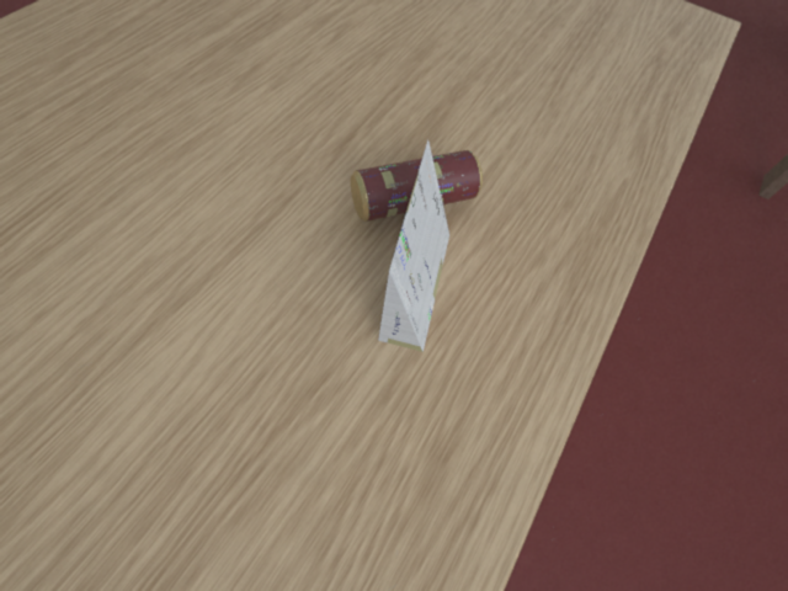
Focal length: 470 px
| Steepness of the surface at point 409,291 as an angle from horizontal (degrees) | 70 |
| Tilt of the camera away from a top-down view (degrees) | 30 |
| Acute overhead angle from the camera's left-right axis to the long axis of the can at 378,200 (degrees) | 19 |
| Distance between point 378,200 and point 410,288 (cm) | 13 |
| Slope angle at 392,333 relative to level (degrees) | 90 |
